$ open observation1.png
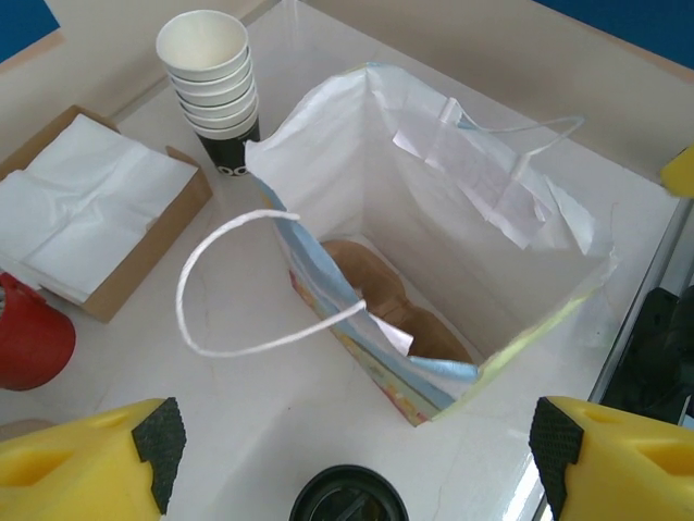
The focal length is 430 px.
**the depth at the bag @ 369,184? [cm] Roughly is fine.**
42

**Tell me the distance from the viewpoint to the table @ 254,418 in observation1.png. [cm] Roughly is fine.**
44

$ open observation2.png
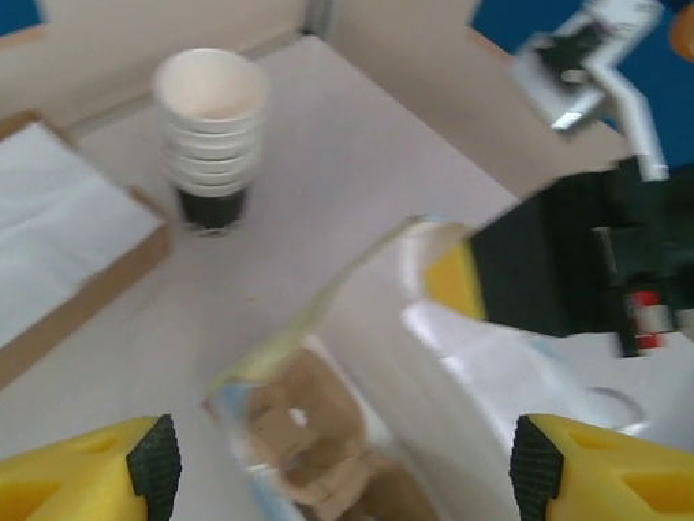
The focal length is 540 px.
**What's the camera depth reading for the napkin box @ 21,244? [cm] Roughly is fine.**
48

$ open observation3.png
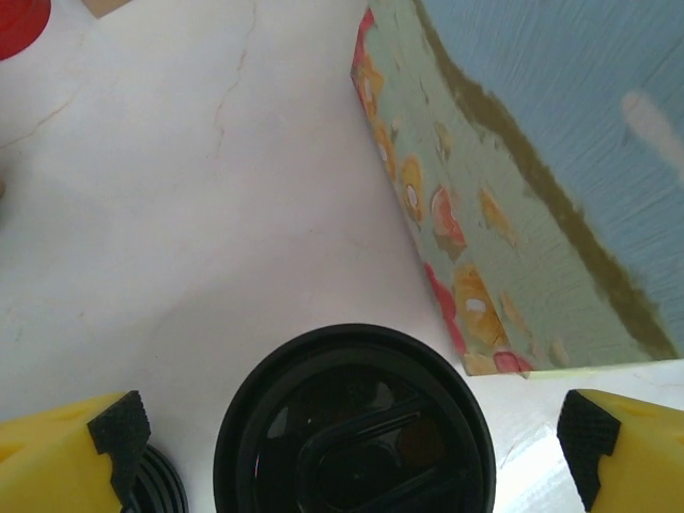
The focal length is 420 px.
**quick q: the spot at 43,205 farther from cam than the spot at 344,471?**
yes

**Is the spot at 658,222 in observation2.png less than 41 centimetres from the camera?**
yes

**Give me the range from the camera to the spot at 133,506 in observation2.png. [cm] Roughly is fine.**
8

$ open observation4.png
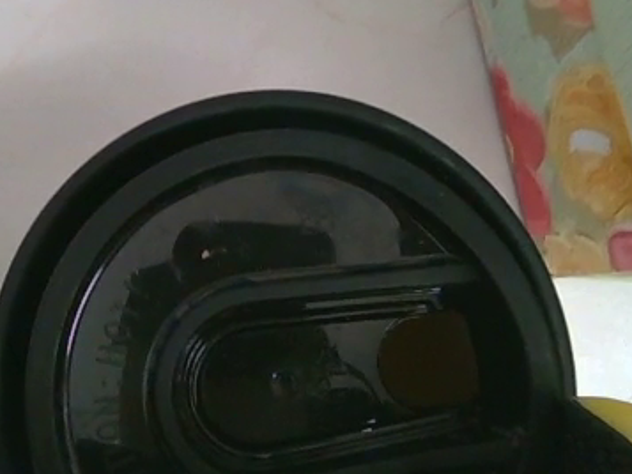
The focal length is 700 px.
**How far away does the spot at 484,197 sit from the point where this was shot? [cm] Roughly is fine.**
11

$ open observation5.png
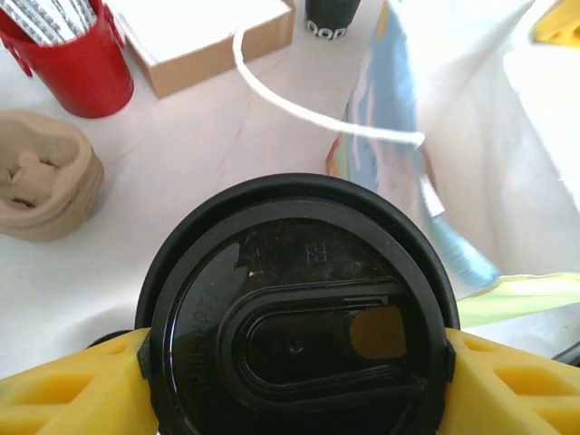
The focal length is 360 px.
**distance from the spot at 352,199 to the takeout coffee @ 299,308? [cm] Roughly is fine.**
3

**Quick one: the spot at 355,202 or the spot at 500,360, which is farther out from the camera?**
spot at 355,202

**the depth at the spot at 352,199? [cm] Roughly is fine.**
10

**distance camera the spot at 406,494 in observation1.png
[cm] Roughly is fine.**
42

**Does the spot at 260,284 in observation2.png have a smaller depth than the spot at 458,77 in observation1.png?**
yes

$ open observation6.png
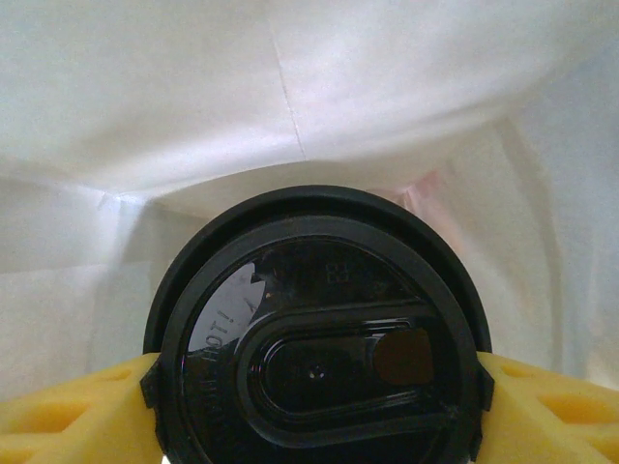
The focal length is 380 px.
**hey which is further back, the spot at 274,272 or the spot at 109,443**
spot at 274,272

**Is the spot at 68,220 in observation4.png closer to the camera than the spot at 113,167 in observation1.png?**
yes

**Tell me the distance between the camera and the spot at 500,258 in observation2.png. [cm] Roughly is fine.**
22

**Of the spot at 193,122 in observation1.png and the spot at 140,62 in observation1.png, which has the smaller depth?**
spot at 193,122 in observation1.png

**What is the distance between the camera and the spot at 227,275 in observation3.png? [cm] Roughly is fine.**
26

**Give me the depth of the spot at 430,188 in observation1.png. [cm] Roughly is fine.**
34

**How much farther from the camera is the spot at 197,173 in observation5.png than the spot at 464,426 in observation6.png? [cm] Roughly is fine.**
34

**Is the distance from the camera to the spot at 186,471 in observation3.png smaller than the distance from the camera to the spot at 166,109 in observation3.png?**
yes

